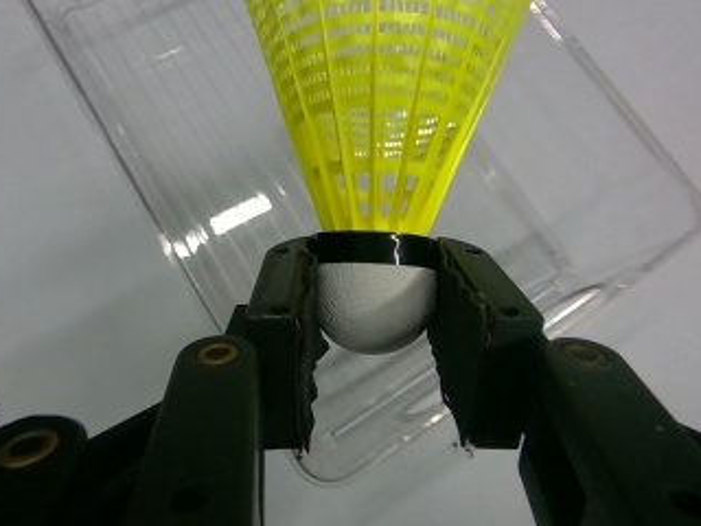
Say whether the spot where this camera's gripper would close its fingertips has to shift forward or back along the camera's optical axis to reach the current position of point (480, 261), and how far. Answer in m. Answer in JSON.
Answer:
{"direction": "back", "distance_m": 0.019}

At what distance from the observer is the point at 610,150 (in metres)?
0.254

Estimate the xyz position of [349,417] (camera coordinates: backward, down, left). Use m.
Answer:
(-0.203, 0.066, 0.001)

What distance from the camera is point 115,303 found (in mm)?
202

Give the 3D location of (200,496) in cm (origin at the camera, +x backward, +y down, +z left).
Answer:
(-4.9, 2.4, 1.6)

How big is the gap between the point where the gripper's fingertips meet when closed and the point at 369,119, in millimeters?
42

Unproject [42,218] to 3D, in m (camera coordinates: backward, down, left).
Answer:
(-0.206, -0.020, 0.139)

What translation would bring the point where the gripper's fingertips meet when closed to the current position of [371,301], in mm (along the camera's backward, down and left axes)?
(18, 0, 0)

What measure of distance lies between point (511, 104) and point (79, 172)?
21.7 centimetres

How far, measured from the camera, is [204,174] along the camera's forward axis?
0.726 ft

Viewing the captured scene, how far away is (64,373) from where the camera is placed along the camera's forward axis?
0.193m

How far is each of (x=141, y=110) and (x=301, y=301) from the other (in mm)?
188

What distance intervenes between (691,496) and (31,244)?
0.236 meters

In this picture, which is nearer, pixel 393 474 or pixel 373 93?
pixel 373 93

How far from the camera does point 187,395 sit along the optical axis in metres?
0.062

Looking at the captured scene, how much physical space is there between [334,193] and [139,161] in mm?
158

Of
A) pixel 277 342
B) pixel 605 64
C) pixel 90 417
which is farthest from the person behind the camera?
pixel 605 64

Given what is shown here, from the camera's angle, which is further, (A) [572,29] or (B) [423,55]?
(A) [572,29]

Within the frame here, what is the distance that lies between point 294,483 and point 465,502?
73mm

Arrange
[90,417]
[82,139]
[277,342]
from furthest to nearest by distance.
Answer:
[82,139]
[90,417]
[277,342]

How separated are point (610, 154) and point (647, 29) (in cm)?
8.7

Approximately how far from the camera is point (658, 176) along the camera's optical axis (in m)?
0.254

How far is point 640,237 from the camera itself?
24.4cm

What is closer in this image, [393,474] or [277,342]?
[277,342]

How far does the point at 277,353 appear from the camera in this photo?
0.076 metres

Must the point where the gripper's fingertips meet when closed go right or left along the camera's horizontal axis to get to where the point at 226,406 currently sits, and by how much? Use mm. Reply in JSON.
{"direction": "left", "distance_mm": 20}

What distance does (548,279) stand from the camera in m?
0.232
